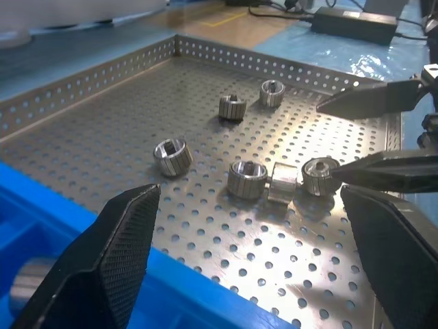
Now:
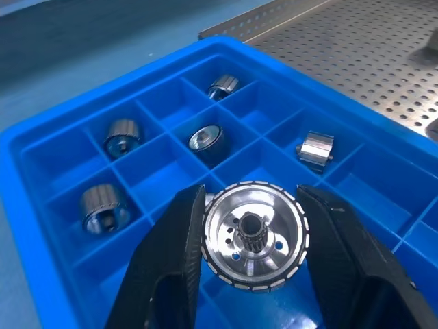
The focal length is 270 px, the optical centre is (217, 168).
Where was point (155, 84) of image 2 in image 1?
out of view
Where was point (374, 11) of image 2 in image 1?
[179, 75]
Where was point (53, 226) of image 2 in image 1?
out of view
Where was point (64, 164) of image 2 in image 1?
out of view
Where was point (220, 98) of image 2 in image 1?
out of view
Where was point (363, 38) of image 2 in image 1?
[162, 104]
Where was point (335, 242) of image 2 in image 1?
on the gripper
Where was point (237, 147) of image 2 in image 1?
out of view
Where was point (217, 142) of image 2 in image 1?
out of view
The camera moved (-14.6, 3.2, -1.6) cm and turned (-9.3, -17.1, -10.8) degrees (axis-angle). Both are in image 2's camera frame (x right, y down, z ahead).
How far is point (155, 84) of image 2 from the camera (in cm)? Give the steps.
Same point in image 1: out of view, so can't triangulate
Depth by eye ≈ 25.5 cm
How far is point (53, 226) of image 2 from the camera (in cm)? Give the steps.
Same point in image 1: out of view, so can't triangulate
Depth by eye ≈ 16.4 cm
